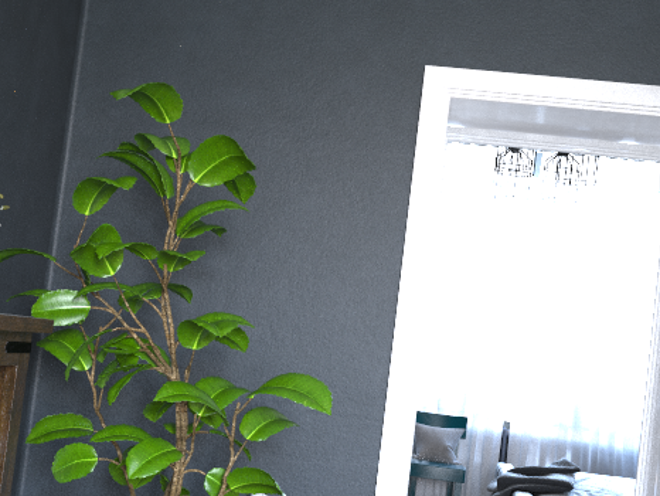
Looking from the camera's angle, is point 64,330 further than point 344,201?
No

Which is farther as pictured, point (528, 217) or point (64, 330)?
point (528, 217)

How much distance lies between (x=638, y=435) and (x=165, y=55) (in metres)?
5.41

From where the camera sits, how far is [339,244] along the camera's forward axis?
4.75 metres

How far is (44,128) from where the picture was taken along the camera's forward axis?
15.2ft

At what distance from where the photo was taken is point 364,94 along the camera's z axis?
4795mm

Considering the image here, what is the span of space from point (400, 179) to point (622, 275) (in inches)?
186

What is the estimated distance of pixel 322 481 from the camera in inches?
184

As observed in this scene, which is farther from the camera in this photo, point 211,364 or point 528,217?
point 528,217

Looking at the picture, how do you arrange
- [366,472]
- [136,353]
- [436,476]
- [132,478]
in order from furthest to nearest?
1. [436,476]
2. [366,472]
3. [136,353]
4. [132,478]

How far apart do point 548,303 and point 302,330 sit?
4747mm

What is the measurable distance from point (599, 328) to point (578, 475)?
2005 millimetres

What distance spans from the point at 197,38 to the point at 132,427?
5.80ft

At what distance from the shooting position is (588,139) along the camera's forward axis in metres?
5.62

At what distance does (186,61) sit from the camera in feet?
16.0

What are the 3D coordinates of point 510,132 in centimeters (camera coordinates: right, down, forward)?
(80, -51, 565)

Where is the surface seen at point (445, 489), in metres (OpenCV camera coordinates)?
(0.83, 1.75, 9.13)

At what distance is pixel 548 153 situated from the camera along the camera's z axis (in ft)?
30.4

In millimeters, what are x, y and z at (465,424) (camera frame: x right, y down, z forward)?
(960, 1259, 9034)

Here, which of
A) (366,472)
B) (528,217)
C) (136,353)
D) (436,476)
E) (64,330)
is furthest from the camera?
(528,217)

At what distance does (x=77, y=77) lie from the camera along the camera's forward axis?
4.90 metres

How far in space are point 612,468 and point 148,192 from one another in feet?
17.2

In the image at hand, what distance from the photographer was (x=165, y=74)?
4.87 metres
